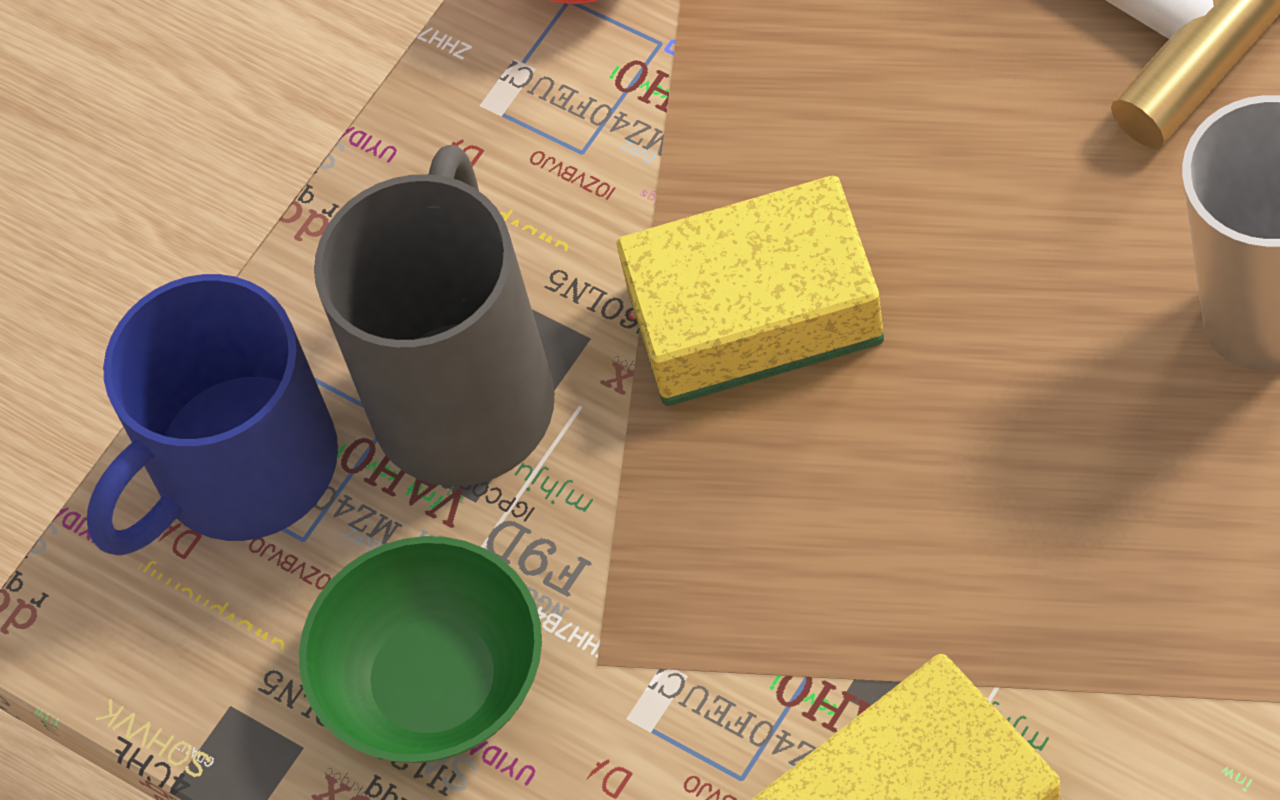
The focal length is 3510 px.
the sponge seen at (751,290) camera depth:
1.38 m
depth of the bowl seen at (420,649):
1.37 m
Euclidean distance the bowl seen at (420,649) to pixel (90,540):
0.15 m
